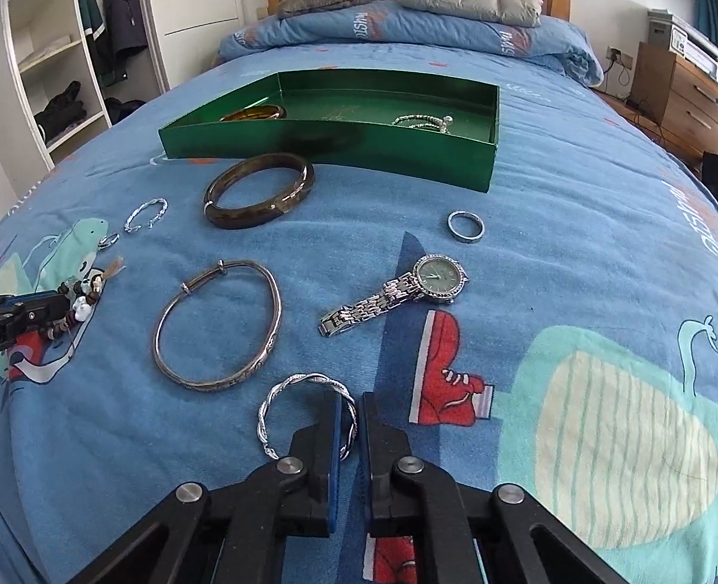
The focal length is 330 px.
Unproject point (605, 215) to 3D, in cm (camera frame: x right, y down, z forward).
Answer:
(18.3, -6.1, 18.6)

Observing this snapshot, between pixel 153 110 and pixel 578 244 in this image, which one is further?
pixel 153 110

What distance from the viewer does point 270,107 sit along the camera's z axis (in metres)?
0.30

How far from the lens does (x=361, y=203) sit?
18.6 centimetres

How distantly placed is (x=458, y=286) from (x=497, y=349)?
33 millimetres

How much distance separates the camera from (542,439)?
3.90 inches

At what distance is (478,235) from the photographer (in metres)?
0.16

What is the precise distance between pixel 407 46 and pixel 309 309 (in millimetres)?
1086

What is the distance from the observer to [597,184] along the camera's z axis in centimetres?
21.9

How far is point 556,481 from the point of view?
0.289ft

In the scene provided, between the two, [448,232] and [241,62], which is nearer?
[448,232]

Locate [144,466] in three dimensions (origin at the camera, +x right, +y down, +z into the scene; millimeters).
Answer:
(-88, 70, 98)

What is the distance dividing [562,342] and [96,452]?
0.718 ft

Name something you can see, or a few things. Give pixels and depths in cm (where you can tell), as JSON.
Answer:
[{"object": "wooden dresser", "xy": [685, 94]}, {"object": "plain silver bangle", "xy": [221, 324]}, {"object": "twisted silver bangle", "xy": [289, 395]}, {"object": "silver chain", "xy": [421, 122]}, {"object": "watch", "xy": [398, 292], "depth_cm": 14.0}, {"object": "ring", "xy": [466, 225]}]

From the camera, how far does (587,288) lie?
0.14m

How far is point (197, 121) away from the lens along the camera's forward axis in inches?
11.38

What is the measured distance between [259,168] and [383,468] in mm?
218

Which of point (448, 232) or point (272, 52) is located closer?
point (448, 232)
